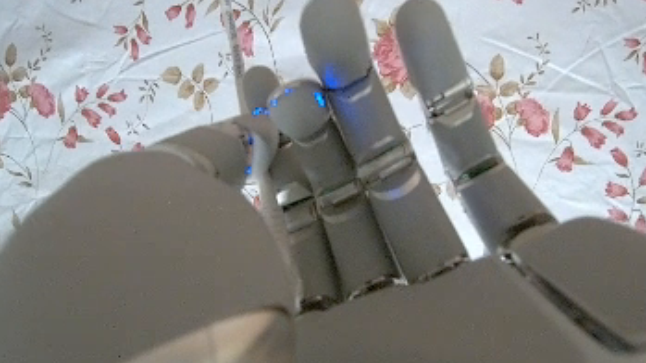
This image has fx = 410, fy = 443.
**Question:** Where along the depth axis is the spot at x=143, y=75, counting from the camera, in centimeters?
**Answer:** 50.9 cm.

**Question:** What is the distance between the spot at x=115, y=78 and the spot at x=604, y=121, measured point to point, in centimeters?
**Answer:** 57.9 cm.

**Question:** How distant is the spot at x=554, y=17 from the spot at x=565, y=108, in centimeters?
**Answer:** 9.5 cm.

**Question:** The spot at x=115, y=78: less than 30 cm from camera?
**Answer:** No.

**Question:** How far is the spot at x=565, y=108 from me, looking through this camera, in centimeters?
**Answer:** 46.4 cm.

